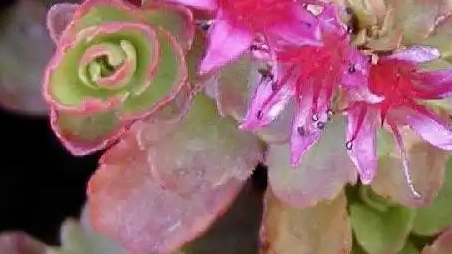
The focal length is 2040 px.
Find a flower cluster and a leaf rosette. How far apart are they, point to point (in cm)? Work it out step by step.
Flower cluster: pixel (312, 47), depth ≈ 15.9 cm
Leaf rosette: pixel (114, 69), depth ≈ 16.6 cm
Difference across the image ≈ 1.6 cm
Depth difference = 16.6 - 15.9 = 0.7 cm
Straight-line distance = √(difference across the image² + depth difference²) = √(1.6² + 0.7²) = 1.7 cm
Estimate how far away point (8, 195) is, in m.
0.23
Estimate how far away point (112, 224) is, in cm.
18.0
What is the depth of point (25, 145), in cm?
23.6
